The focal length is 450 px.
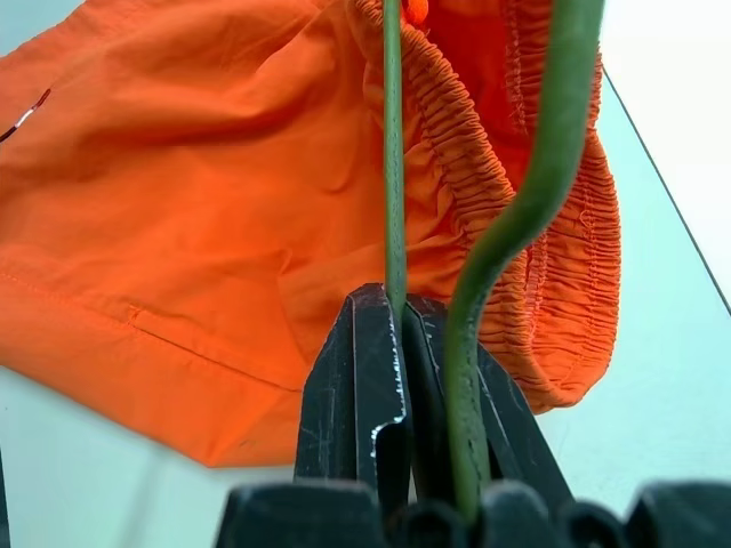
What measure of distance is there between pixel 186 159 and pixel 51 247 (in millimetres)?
74

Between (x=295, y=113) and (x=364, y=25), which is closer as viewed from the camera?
(x=364, y=25)

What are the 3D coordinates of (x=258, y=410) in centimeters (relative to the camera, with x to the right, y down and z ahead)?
(-4.3, 6.0, 19.3)

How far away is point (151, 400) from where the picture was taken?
18.9 centimetres

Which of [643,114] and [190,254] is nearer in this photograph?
[190,254]

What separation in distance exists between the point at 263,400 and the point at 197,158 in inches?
4.98

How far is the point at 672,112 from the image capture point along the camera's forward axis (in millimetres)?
310

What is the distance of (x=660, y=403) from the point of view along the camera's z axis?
9.36 inches

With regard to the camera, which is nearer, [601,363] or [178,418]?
[601,363]

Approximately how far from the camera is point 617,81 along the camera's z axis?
0.31 meters

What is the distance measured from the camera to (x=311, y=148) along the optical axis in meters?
0.24

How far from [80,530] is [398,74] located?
20.9 centimetres

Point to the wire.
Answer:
(394, 150)

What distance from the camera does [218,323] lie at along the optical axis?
0.671 ft

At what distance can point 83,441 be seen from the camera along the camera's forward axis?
0.626 feet

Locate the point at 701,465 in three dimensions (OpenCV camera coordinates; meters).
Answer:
(0.177, 0.101, 0.231)

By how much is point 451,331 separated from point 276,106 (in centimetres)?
20.8

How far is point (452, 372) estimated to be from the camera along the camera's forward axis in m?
0.06
